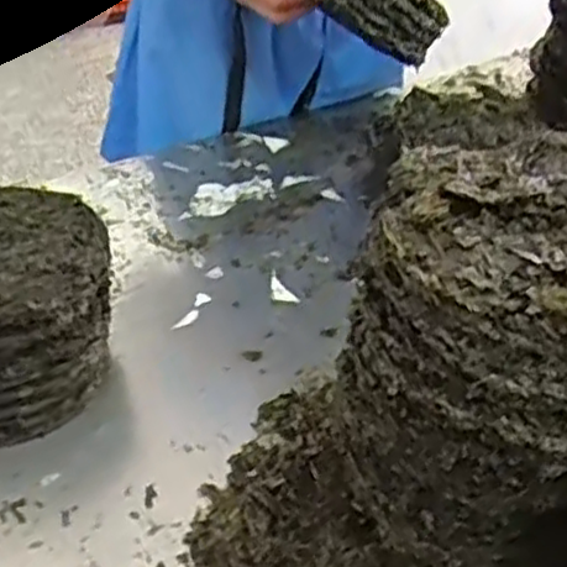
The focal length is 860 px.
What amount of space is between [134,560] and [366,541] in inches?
7.57

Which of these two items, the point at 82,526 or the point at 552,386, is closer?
the point at 552,386

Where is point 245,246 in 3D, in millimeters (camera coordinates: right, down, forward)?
(-46, -45, 1045)

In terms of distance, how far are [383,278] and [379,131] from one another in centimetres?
66.4

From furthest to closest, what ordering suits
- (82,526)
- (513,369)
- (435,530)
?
1. (82,526)
2. (435,530)
3. (513,369)

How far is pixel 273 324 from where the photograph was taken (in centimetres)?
93.4

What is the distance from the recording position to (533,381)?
18.52 inches

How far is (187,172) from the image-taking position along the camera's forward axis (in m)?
1.160

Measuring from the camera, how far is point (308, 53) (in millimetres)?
1167

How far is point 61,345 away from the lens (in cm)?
76.5

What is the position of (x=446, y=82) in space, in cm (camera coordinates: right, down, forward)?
(27.8, -34.3, 146.0)

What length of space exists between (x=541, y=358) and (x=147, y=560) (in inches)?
15.62

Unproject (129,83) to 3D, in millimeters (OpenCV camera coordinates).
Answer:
(-226, -293, 1262)

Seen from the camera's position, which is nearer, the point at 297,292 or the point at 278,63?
the point at 297,292

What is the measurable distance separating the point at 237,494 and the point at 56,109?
7.479ft

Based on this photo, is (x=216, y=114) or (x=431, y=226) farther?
(x=216, y=114)

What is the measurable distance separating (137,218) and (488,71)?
728 millimetres

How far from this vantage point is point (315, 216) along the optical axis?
1089 millimetres

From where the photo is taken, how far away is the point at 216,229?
1068 mm

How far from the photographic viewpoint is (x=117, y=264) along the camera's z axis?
1001 millimetres

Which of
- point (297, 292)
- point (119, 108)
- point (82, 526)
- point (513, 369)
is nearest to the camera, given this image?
point (513, 369)

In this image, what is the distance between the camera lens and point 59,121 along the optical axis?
2.773 meters

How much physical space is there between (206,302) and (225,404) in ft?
0.502
